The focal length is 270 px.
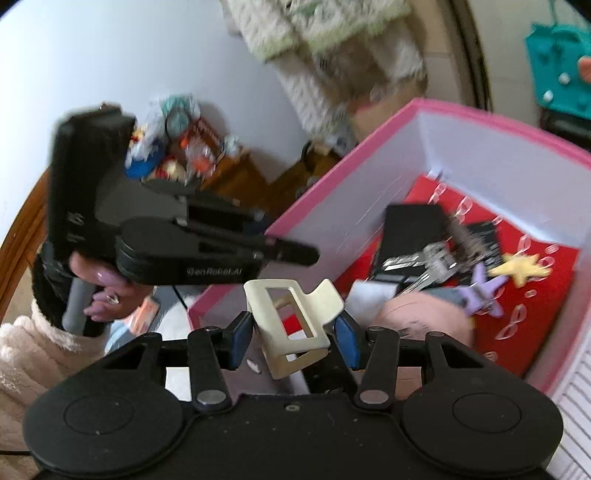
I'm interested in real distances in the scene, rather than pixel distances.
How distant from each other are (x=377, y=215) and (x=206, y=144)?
3.224ft

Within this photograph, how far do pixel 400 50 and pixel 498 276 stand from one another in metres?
1.03

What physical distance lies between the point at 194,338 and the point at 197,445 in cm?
4.8

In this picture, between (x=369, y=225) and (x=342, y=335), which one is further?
(x=369, y=225)

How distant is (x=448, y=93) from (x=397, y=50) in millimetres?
281

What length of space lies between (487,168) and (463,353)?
0.22m

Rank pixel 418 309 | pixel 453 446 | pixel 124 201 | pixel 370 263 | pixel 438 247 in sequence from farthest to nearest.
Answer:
1. pixel 370 263
2. pixel 438 247
3. pixel 418 309
4. pixel 124 201
5. pixel 453 446

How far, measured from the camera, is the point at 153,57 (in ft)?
2.90

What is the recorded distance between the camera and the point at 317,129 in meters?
0.88

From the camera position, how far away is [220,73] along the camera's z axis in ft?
3.58

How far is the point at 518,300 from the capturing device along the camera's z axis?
161 millimetres

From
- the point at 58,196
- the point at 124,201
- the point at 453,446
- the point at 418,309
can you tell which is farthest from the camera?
the point at 418,309

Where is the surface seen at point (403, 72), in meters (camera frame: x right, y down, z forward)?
(0.444, -0.726, 0.841)

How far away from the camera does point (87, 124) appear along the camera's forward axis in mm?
93

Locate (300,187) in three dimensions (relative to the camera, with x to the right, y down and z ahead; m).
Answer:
(0.052, -0.390, 1.516)

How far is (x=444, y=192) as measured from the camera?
25.4 cm

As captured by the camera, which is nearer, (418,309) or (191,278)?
(191,278)

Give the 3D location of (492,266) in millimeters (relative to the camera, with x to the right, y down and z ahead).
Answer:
(171, 8, 188)

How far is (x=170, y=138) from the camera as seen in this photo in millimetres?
1054

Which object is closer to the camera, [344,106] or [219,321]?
[219,321]

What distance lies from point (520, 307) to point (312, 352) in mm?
171

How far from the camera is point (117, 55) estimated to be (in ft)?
2.57

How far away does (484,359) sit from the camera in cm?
6.6
